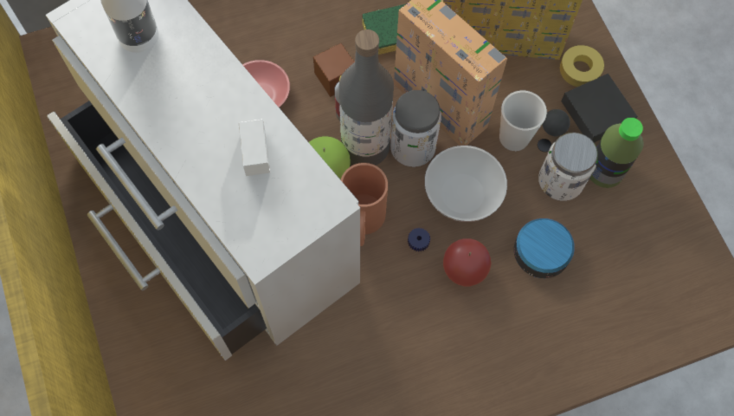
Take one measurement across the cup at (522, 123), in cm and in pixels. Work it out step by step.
Real size ≈ 9.1 cm
Edge pixels: (521, 149), (525, 91)
Size in the image = √((525 − 521)² + (149 − 91)²) = 58 px
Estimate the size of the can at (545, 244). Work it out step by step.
Real size ≈ 8.9 cm
Edge pixels: (530, 275), (557, 222)
Size in the image = √((557 − 530)² + (275 − 222)²) = 59 px
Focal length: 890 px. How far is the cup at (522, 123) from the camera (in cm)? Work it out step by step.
Depth = focal length × real size / size in the image = 890 × 9.1 / 58 = 139.6 cm
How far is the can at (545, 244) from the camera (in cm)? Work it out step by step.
Depth = focal length × real size / size in the image = 890 × 8.9 / 59 = 134.3 cm
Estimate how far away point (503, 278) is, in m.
1.323
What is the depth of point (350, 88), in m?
1.203
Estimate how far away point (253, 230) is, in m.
1.036
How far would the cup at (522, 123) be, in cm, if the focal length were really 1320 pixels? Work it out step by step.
Depth = focal length × real size / size in the image = 1320 × 9.1 / 58 = 207.1 cm
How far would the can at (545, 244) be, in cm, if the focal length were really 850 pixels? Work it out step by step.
Depth = focal length × real size / size in the image = 850 × 8.9 / 59 = 128.2 cm
